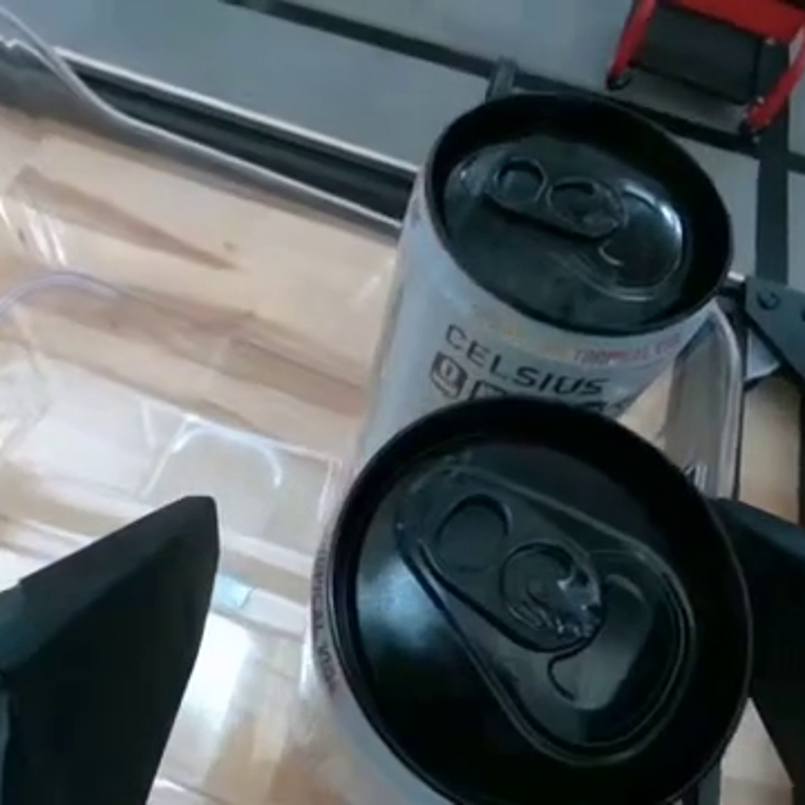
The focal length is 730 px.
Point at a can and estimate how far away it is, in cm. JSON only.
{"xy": [528, 645], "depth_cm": 8.7}
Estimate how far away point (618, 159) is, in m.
0.13
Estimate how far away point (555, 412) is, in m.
0.10
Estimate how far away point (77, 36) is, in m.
1.62
